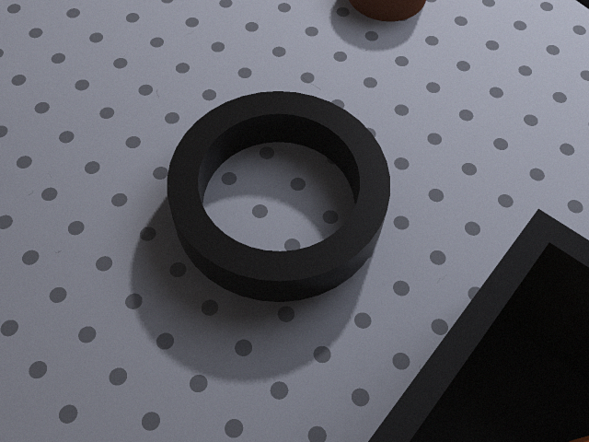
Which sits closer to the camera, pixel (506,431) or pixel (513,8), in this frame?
Pixel (506,431).
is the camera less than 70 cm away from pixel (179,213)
Yes.
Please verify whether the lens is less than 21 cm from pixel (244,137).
No.
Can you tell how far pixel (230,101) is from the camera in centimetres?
Approximately 33.6 cm.
